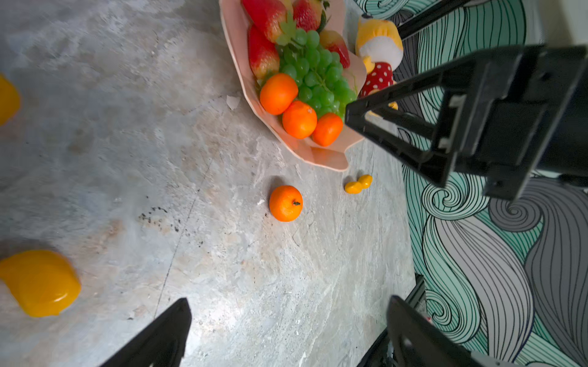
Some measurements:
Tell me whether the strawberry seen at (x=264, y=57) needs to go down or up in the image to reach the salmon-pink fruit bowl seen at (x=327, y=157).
down
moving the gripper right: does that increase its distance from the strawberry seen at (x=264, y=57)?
yes
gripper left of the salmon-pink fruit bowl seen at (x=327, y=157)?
yes
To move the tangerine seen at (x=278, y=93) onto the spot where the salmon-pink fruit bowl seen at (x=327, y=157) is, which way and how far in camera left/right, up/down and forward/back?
right 6.0 cm / down 5.4 cm / forward 5.4 cm
